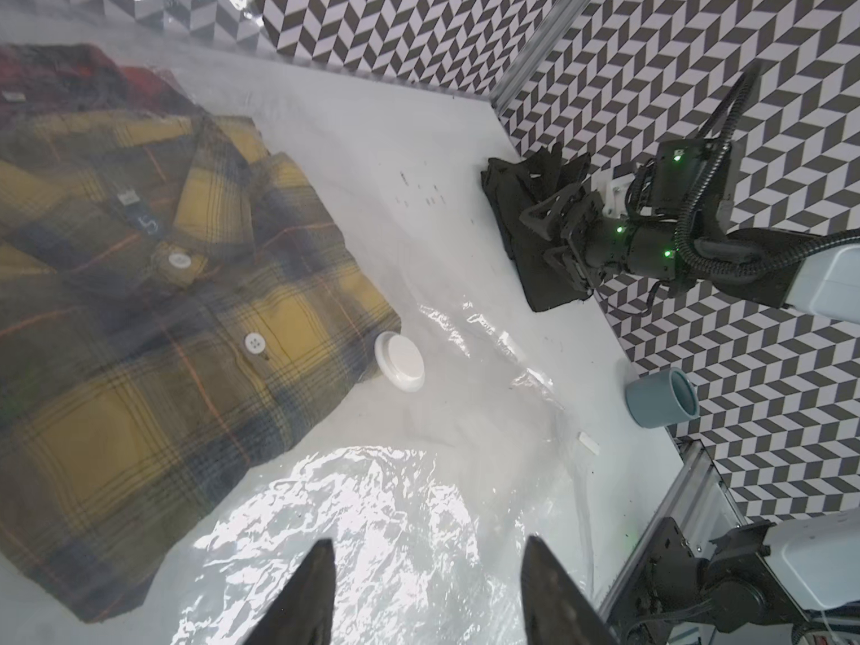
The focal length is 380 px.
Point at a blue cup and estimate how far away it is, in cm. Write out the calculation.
Position in the image: (661, 396)
Endpoints: (627, 405), (696, 391)
Size in pixels = √((696 − 627)² + (405 − 391)²) = 70 px
Physical size ≈ 10.2 cm
Distance = focal length × physical size / size in pixels = 380 × 10.2 / 70 = 55.4 cm
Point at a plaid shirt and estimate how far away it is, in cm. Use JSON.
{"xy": [67, 260], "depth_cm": 23.3}
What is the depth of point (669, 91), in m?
0.571
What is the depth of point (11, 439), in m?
0.191
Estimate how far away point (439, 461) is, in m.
0.385
